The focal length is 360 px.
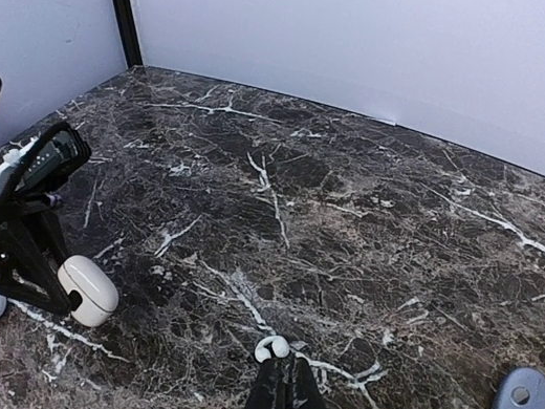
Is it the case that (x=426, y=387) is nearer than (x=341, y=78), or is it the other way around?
(x=426, y=387)

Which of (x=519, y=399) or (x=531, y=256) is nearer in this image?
(x=519, y=399)

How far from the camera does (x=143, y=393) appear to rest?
250 millimetres

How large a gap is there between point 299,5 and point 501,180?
1.312ft

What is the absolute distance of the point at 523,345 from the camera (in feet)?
0.821

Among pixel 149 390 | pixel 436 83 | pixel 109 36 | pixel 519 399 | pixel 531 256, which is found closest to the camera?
pixel 519 399

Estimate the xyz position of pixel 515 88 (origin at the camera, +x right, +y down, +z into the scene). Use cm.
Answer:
(33.3, -15.7, 39.8)

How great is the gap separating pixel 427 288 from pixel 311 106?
35.6 centimetres

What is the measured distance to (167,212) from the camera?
400mm

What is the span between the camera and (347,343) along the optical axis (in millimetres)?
277

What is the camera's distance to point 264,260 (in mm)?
345

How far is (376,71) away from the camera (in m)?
0.511

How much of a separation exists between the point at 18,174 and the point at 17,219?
3.5 cm

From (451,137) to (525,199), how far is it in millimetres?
164

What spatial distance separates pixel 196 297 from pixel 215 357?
63 millimetres

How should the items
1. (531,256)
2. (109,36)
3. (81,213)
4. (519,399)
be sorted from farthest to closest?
1. (109,36)
2. (81,213)
3. (531,256)
4. (519,399)

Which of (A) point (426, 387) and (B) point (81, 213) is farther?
(B) point (81, 213)

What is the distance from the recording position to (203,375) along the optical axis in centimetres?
26.2

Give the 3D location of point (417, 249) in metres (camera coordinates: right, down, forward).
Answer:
(0.146, 0.046, 0.342)

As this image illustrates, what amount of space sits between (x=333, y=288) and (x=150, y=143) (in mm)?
346

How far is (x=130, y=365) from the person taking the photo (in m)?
0.268

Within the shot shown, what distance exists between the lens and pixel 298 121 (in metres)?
0.526

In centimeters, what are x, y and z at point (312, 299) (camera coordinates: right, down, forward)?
(3.5, 8.4, 31.0)
